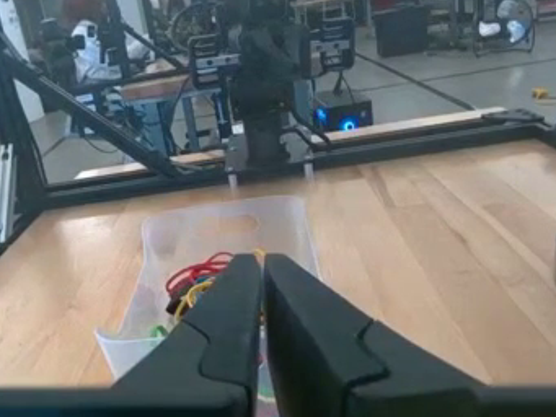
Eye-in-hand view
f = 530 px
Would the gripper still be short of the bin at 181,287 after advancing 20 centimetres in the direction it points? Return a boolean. true
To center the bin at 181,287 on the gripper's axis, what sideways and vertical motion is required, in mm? 37 millimetres left, 170 millimetres down
